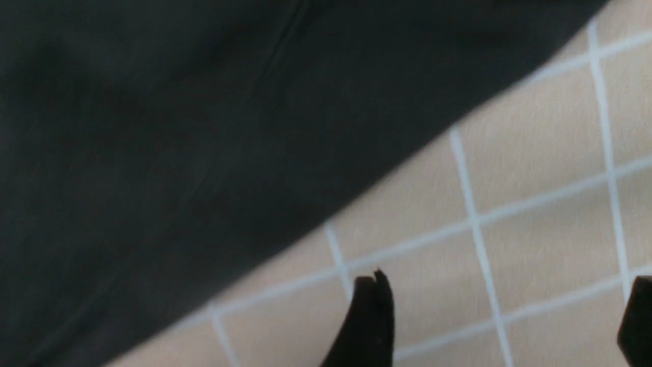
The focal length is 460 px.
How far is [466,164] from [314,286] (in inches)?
3.21

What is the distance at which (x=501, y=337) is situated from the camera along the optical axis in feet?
0.70

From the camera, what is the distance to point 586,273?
20.7cm

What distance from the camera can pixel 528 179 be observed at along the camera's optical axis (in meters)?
0.19

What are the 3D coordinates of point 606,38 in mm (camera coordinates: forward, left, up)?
(178, -108, 57)

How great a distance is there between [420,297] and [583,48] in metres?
0.12

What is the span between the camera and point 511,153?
0.616ft

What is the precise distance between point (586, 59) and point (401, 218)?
9.4 cm

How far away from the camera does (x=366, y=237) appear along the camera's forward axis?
19.4 centimetres

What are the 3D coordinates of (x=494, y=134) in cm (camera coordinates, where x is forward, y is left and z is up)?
(18.5, -6.7, 2.1)

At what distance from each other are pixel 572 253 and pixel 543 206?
0.03 meters

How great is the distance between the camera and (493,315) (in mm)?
209

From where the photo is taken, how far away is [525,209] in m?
0.20

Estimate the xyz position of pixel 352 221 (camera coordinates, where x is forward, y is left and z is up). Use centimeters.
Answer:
(19.1, -1.1, -1.4)

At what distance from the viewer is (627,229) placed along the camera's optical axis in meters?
0.20

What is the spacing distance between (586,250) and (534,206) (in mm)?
33

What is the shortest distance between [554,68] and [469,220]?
6.8cm

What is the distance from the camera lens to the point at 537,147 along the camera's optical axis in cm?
18.8
